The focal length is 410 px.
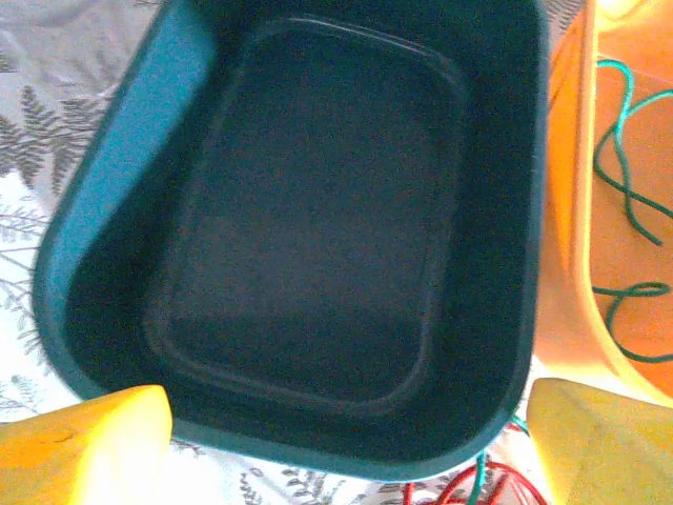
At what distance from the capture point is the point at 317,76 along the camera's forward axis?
240mm

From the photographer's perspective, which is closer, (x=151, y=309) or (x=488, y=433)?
(x=488, y=433)

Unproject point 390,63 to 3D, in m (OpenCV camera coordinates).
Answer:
(0.031, -0.115, 0.249)

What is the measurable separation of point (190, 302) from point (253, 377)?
4.5cm

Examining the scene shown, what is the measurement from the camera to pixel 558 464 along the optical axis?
81mm

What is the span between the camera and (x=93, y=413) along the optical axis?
0.077m

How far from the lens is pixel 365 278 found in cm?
20.4

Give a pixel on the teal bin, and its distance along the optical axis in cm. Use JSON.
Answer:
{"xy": [106, 189], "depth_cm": 14.8}

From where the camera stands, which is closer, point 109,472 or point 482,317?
point 109,472

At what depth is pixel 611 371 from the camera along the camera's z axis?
145 mm

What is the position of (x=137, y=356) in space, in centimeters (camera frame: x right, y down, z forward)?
(-8.6, 4.4, 17.2)

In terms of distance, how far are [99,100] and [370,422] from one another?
0.708 feet

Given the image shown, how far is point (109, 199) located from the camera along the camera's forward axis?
0.495 feet

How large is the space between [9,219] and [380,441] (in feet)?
0.644

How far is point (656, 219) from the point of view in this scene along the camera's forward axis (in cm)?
24.0

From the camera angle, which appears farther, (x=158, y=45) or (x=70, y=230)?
(x=158, y=45)

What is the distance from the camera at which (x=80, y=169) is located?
5.45 inches

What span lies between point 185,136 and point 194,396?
0.121 m
